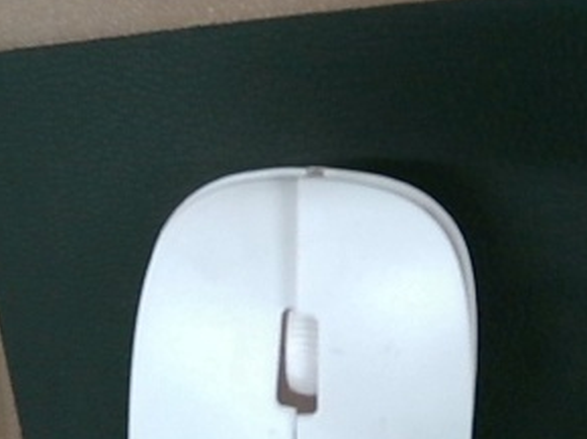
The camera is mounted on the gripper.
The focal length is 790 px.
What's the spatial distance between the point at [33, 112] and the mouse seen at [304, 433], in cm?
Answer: 9.0 cm.
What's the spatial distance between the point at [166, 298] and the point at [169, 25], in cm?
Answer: 6.1 cm.
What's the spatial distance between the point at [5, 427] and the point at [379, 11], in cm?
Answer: 12.5 cm.
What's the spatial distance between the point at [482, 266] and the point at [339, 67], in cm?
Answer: 4.8 cm.
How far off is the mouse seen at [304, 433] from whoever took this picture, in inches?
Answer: 4.8 in.
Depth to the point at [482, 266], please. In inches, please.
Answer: 6.1 in.
